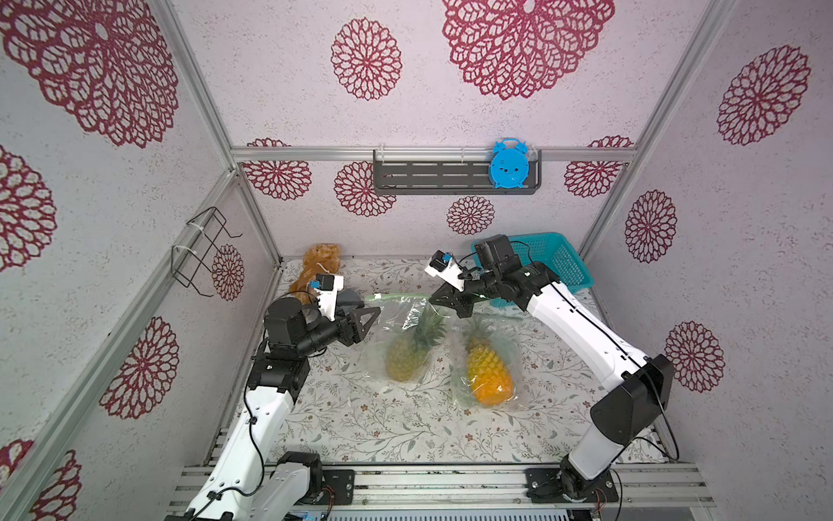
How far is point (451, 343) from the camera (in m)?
1.000
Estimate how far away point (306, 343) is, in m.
0.608
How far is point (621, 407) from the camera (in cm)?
45.2
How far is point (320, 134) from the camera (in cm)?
92.0
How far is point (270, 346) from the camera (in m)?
0.564
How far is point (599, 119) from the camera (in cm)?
89.4
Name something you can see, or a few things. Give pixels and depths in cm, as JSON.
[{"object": "blue alarm clock", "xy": [509, 166], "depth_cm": 90.2}]
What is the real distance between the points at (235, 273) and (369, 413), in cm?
60.3
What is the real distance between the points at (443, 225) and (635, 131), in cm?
62.5
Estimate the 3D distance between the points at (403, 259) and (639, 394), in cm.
90.9
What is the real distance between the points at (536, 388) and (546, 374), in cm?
6.0
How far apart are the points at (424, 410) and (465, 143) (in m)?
0.769
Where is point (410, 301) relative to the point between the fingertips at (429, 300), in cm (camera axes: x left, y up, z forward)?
4.4, -0.1, -1.5
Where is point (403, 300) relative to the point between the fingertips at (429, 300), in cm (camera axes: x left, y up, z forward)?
5.9, 0.0, -2.3
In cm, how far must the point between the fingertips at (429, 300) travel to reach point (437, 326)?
8.3
